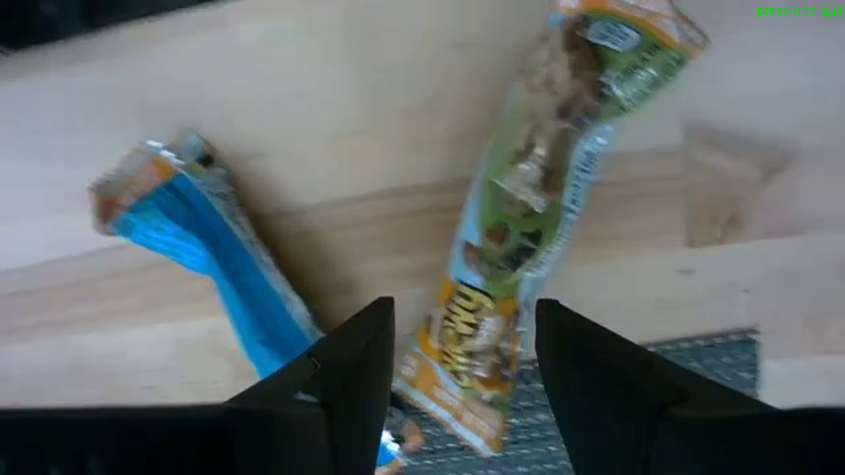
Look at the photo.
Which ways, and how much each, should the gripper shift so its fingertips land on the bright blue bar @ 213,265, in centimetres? 7.0 left, 0.8 up, 1.3 forward
